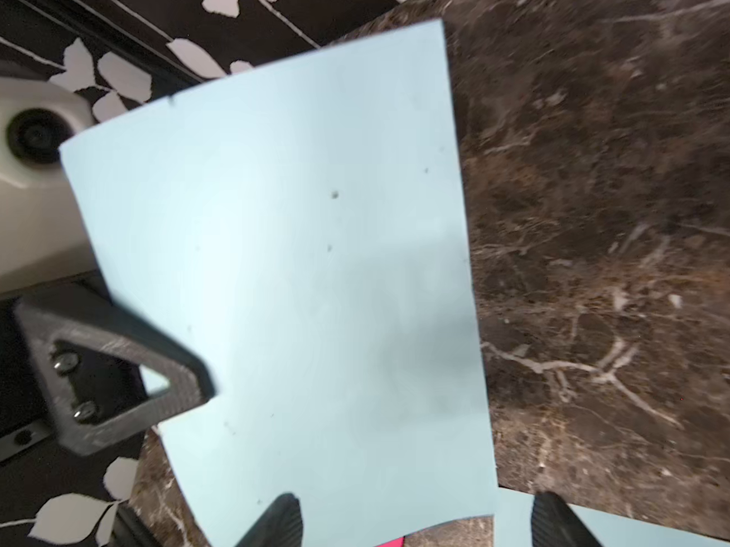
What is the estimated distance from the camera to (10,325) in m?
0.158

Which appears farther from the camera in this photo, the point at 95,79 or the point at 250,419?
the point at 95,79

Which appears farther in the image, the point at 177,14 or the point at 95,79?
the point at 95,79

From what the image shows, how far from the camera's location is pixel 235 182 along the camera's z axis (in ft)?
0.406

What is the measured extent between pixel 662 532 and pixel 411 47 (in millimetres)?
265

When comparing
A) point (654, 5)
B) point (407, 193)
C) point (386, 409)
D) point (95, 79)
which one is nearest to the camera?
point (407, 193)

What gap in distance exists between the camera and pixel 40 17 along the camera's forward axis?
646mm

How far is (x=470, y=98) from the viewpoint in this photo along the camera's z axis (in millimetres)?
359

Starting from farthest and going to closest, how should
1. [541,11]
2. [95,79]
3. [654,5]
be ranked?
[95,79] → [541,11] → [654,5]

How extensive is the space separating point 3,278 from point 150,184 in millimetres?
81

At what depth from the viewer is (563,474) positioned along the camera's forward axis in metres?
0.230

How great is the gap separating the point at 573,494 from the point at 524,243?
16.9 centimetres

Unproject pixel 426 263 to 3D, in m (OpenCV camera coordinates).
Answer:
(0.021, -0.003, 0.123)

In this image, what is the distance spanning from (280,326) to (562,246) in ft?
0.733

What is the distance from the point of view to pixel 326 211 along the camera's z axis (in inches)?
4.80

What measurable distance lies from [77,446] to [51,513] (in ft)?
2.213

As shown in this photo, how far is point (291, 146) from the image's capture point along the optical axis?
117 millimetres

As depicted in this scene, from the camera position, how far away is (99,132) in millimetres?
135

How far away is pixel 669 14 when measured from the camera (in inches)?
9.87

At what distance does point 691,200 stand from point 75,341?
0.324 metres

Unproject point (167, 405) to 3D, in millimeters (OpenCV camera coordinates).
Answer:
(-71, 45, 144)

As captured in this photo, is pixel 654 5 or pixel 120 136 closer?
pixel 120 136

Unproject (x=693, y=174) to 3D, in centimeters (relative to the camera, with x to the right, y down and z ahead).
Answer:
(21.0, -6.0, 21.8)
